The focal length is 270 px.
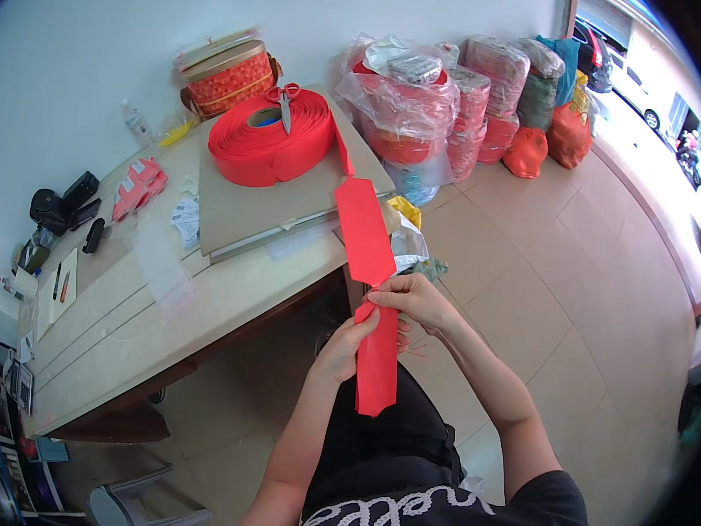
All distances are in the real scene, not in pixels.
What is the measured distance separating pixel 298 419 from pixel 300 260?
24.3 cm

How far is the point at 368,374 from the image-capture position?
0.349 meters

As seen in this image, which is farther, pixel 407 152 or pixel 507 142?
pixel 507 142

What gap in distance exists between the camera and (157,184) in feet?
1.787

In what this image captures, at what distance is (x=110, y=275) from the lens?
43.1 cm

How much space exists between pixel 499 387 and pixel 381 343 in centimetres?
18.1

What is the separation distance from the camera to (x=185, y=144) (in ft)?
2.058

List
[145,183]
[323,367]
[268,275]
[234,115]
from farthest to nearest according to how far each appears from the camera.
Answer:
[145,183] > [234,115] > [268,275] > [323,367]

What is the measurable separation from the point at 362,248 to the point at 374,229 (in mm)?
34

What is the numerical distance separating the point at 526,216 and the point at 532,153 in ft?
1.664

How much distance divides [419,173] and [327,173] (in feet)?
2.281

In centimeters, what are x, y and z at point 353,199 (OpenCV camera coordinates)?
(0.5, -9.5, 39.4)

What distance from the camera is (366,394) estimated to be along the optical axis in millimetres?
349

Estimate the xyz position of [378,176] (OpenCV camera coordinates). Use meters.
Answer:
(0.052, -0.152, 0.457)

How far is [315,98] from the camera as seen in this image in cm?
47.8

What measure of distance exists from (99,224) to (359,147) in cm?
71.9

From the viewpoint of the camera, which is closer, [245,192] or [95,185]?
[245,192]

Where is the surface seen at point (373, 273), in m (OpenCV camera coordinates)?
(0.031, 0.014, 0.361)

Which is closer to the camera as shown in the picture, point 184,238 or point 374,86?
point 184,238

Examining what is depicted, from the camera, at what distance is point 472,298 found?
3.927 feet

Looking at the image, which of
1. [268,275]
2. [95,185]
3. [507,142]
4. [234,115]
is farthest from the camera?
[507,142]

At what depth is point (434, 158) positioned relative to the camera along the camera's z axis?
0.978 metres

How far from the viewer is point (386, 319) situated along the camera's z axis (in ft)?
1.159
